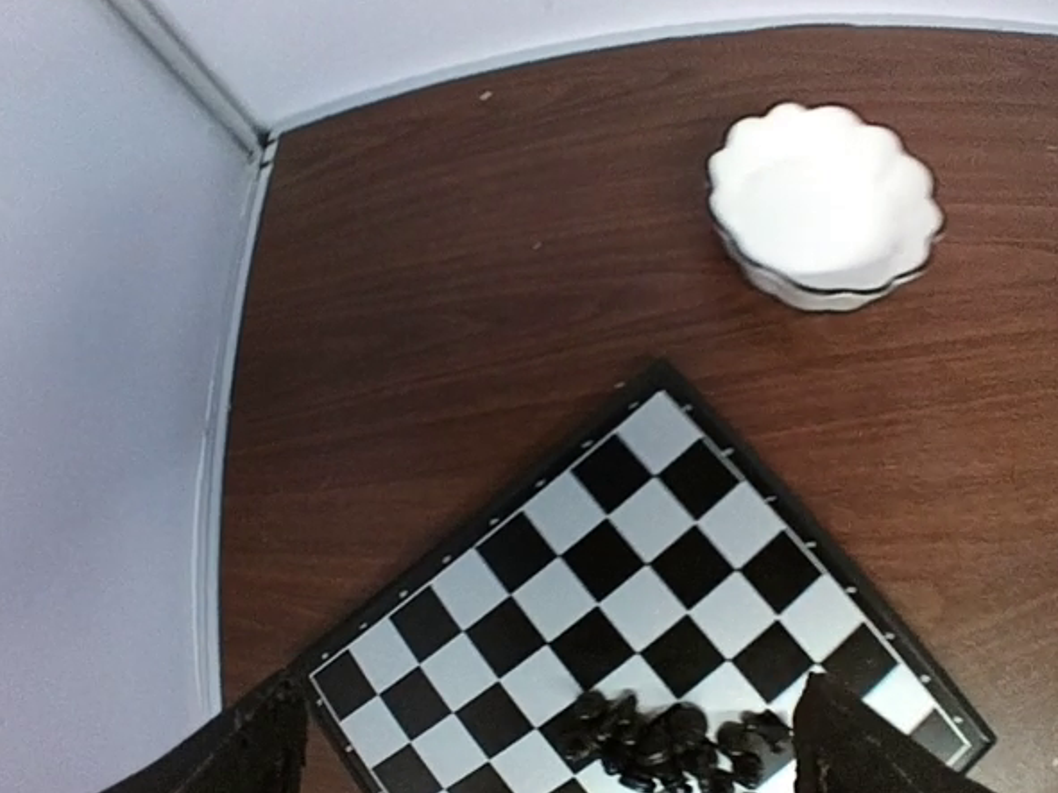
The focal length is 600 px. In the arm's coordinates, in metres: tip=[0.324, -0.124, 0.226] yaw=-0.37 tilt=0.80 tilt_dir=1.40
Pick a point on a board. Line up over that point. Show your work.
Board: at (548, 555)
Going straight down, the gripper lands at: (634, 652)
Error right in the picture ≈ -0.043 m
Error up in the picture ≈ 0.049 m
Picture right, in the arm's axes = (cos(yaw), sin(yaw)) = (cos(-0.37), sin(-0.37)) = (0.932, -0.362)
Picture up, in the arm's axes = (-sin(yaw), cos(yaw)) = (0.362, 0.932)
Move = error right × picture right + error up × picture up = -0.043 × (0.932, -0.362) + 0.049 × (0.362, 0.932) = (-0.022, 0.061) m
New position = tip + move = (0.324, -0.124) + (-0.022, 0.061) = (0.302, -0.063) m
Distance to move = √((-0.022)² + 0.061²) = 0.065 m
Already lined up (within 0.02 m)? 0.065 ≥ 0.02, so no
